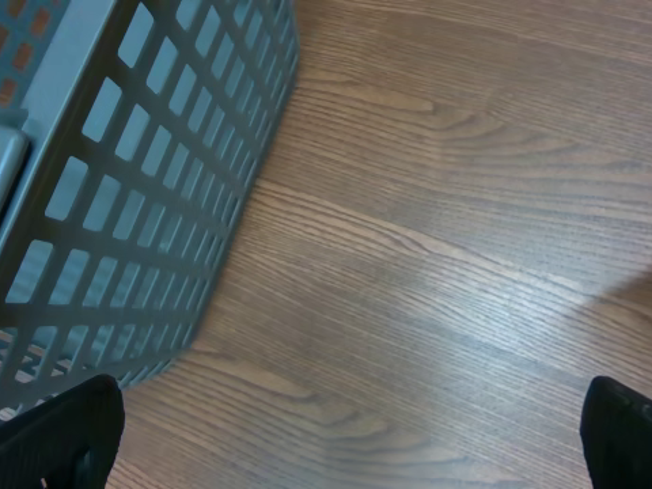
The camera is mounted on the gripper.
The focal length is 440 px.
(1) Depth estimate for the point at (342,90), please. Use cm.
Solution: Estimated at 43.0 cm.
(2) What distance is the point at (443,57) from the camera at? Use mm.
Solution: The point at (443,57) sits about 419 mm away.
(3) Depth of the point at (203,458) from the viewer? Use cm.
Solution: About 38.6 cm.
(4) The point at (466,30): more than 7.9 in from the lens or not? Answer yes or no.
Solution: yes
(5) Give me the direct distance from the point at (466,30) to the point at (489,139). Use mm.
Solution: Just about 115 mm.
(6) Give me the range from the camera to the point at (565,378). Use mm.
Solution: Somewhere near 346 mm.
